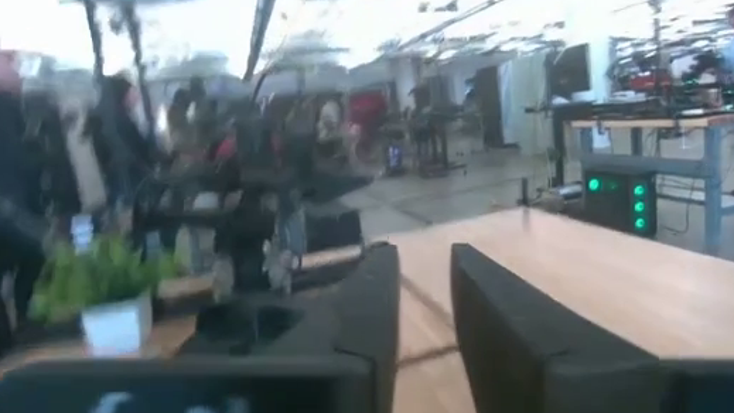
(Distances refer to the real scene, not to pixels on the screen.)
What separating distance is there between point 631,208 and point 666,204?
22.9cm

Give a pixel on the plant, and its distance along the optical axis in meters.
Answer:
(102,286), 0.581 meters

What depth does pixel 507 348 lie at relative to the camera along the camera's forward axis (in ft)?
0.218

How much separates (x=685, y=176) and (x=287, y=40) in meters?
3.157

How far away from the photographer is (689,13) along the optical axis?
10.798 ft

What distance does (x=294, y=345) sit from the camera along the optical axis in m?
0.062

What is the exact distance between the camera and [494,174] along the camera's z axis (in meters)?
4.050

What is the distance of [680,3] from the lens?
3.301m

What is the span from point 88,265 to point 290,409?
652mm

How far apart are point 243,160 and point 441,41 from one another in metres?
3.774

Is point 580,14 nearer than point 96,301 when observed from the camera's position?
No

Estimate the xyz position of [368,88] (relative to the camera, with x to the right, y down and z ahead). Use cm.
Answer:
(1.7, -104.9, 404.9)

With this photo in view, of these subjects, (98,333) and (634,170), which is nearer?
(98,333)

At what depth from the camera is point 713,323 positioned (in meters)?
0.490

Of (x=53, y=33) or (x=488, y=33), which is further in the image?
(x=488, y=33)

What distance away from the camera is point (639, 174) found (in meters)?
3.025

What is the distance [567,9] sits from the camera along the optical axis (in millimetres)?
3873

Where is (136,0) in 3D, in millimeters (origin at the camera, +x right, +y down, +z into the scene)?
(-1669, -1494, 3339)
